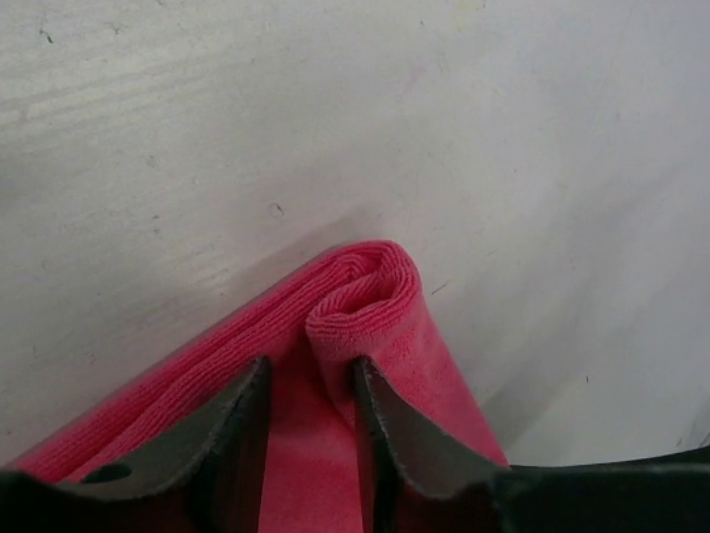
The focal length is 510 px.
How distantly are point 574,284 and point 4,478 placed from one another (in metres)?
0.279

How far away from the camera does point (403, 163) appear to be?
192 mm

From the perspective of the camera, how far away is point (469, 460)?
0.251ft

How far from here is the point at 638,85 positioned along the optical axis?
0.933 ft

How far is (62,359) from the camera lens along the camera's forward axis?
0.132 meters

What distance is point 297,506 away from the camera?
6.70 inches

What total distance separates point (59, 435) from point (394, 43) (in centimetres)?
16.3

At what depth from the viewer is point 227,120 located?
150mm

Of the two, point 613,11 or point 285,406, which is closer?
point 285,406

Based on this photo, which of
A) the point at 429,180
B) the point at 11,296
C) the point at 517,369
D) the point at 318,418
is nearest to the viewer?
the point at 11,296

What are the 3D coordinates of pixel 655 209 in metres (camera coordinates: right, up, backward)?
(0.185, 0.035, -0.317)

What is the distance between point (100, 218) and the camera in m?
0.133

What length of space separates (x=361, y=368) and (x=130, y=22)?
0.108 metres

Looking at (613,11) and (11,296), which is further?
(613,11)

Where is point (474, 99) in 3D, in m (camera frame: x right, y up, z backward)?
(0.048, 0.068, -0.210)

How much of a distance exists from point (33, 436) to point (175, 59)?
10.8 cm

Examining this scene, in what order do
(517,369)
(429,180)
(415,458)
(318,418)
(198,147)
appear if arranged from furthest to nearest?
(517,369) > (429,180) > (318,418) > (198,147) > (415,458)

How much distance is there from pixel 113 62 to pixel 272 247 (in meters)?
0.068

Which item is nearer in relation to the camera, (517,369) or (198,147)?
(198,147)

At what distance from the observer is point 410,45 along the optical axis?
18.7 centimetres

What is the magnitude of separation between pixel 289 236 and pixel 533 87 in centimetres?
13.9

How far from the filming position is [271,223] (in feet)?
0.536

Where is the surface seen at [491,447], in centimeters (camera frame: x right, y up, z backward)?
(5.5, -7.3, -20.6)
